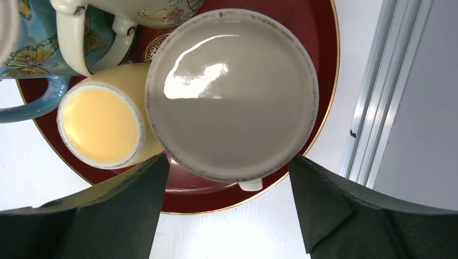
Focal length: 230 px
Q: To crop this photo so the cream mug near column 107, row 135 is cut out but the handle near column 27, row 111 stays in, which side should be trimmed: left or right?
A: right
Q: If this photo were printed on thin paper and held up to a light, would the handle look to the right or left of the cream mug when seen from the front?
A: left
